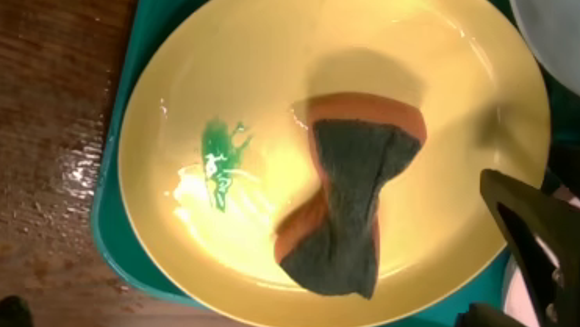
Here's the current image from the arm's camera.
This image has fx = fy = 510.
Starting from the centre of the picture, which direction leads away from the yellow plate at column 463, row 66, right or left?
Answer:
Left.
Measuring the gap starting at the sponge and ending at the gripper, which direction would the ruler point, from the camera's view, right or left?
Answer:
Left.
